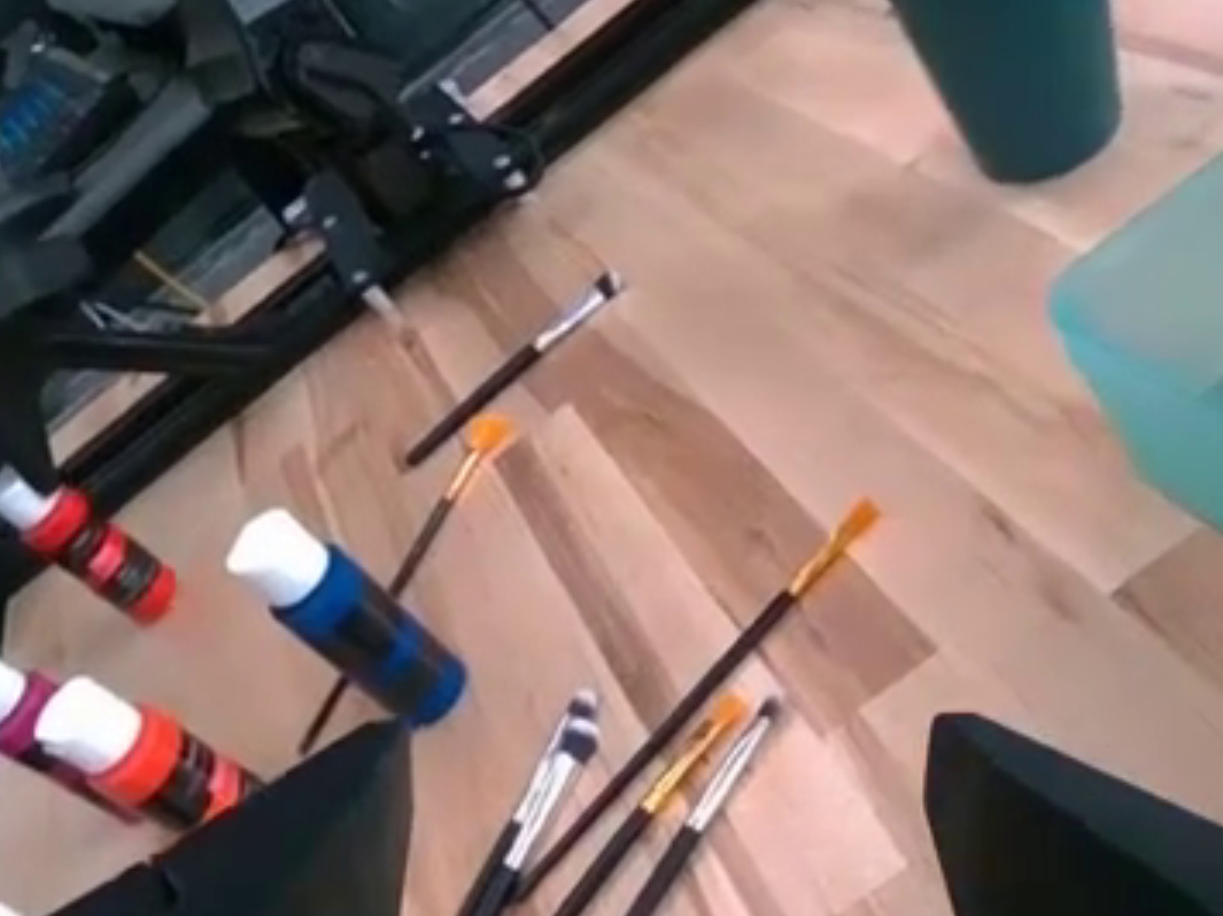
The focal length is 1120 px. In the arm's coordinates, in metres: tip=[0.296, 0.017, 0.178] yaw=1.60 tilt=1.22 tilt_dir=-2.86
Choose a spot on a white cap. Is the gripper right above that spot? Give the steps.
White cap: pixel (280, 559)
Where the gripper would land: below the picture
Error right in the picture ≈ -0.189 m
Error up in the picture ≈ 0.198 m
Picture right, in the arm's axes = (cos(yaw), sin(yaw)) = (cos(1.60), sin(1.60)) = (-0.029, 1.000)
Picture up, in the arm's axes = (-sin(yaw), cos(yaw)) = (-1.000, -0.029)
Move = error right × picture right + error up × picture up = -0.189 × (-0.029, 1.000) + 0.198 × (-1.000, -0.029) = (-0.193, -0.195) m
Target = tip + move = (0.296, 0.017) + (-0.193, -0.195) = (0.103, -0.178) m
Distance to move = √((-0.193)² + (-0.195)²) = 0.274 m
Lined up (within 0.02 m)? 0.274 ≥ 0.02, so no
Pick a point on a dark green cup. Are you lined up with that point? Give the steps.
Dark green cup: pixel (1000, 8)
Where the gripper would land: below the picture
Error right in the picture ≈ 0.083 m
Error up in the picture ≈ 0.331 m
Picture right, in the arm's axes = (cos(yaw), sin(yaw)) = (cos(1.60), sin(1.60)) = (-0.029, 1.000)
Picture up, in the arm's axes = (-sin(yaw), cos(yaw)) = (-1.000, -0.029)
Move = error right × picture right + error up × picture up = 0.083 × (-0.029, 1.000) + 0.331 × (-1.000, -0.029) = (-0.333, 0.073) m
Target = tip + move = (0.296, 0.017) + (-0.333, 0.073) = (-0.037, 0.090) m
Distance to move = √((-0.333)² + 0.073²) = 0.341 m
Lined up (within 0.02 m)? 0.341 ≥ 0.02, so no
